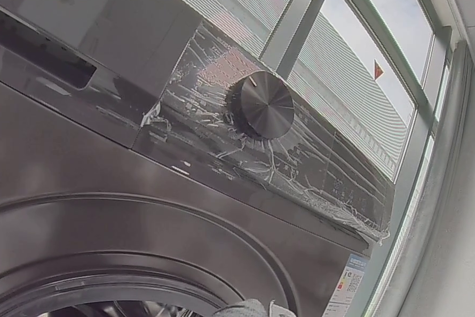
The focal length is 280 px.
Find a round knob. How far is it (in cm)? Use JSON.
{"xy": [259, 99], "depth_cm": 22.3}
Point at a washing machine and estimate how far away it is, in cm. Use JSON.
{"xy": [67, 170], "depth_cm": 16.3}
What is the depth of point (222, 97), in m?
0.214
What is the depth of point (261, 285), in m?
0.279
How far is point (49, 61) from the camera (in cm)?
14.5
